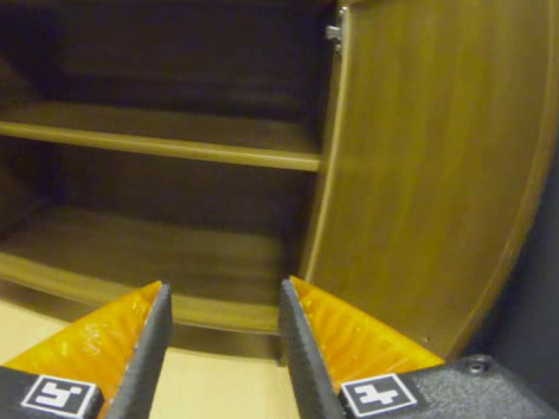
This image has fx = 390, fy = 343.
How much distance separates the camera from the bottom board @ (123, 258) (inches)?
Around 25.2 inches.
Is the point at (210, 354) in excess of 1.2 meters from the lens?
No.
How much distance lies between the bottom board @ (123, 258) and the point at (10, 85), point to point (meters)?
Around 0.399 meters.
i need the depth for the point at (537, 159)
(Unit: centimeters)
Around 12.6 centimeters.
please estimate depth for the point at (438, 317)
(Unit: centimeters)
Around 19.1 centimeters.
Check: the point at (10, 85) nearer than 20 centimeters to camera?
No.
